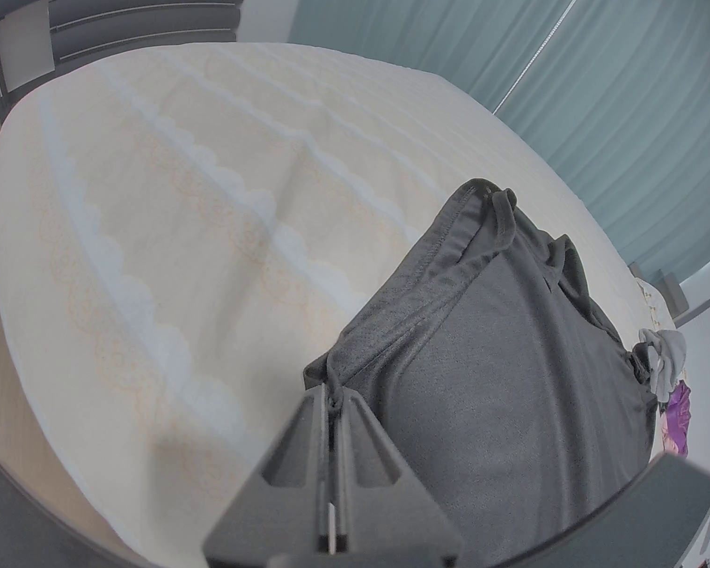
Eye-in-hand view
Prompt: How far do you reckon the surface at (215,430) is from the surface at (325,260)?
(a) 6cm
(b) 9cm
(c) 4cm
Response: b

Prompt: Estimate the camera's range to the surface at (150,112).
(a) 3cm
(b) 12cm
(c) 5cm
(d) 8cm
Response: b

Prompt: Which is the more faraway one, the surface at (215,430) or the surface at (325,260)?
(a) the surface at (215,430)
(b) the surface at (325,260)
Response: b

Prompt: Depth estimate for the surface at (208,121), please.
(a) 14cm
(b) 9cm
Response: a

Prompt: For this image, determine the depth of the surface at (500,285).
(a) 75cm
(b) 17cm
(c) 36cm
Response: b

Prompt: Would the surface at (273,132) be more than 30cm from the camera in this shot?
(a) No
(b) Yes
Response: a

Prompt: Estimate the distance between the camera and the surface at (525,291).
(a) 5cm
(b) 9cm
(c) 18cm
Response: c

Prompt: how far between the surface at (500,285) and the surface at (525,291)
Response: 3cm

